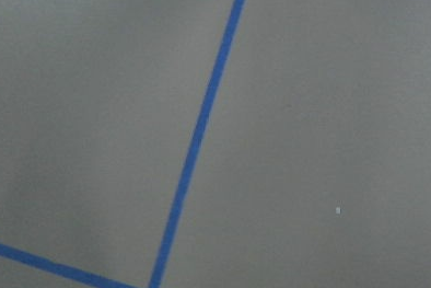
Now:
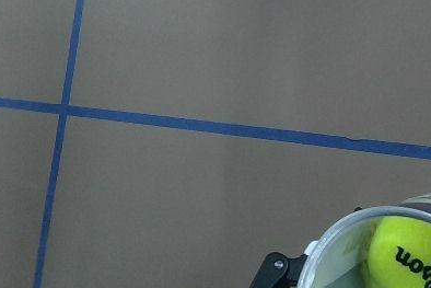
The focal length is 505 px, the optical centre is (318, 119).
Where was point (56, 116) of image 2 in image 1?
out of view
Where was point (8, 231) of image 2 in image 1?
out of view
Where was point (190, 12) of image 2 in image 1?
out of view
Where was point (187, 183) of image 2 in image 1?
out of view
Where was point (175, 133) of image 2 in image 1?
out of view
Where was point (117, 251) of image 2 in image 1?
out of view
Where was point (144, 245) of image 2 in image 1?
out of view
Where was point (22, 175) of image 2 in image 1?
out of view
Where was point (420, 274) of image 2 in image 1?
out of view
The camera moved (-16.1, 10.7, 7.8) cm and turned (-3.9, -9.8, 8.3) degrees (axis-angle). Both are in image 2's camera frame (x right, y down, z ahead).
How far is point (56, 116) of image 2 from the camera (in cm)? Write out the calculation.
Match in image 1: out of view, so can't triangulate
Estimated depth ≈ 51.7 cm
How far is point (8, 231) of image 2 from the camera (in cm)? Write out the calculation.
Match in image 1: out of view, so can't triangulate
Estimated depth ≈ 52.4 cm
